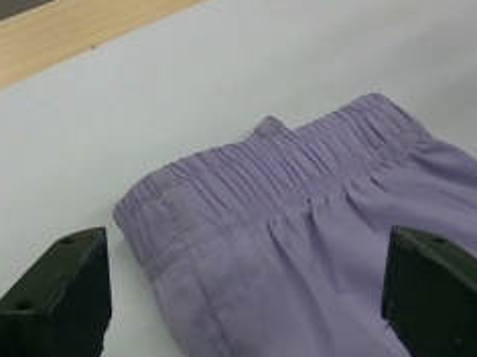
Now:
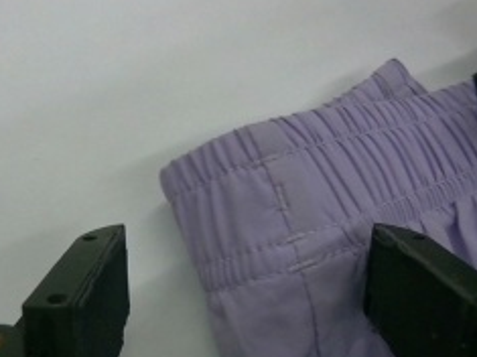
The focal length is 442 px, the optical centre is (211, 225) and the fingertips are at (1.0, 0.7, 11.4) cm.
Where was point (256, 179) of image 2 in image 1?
[158, 205]
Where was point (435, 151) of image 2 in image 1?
[293, 167]
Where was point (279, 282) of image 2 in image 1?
[179, 266]
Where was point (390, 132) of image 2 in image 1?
[256, 159]
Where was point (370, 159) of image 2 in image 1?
[238, 178]
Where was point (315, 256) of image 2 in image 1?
[197, 245]
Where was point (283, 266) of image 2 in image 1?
[180, 255]
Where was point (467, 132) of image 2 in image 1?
[318, 152]
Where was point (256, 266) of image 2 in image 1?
[166, 259]
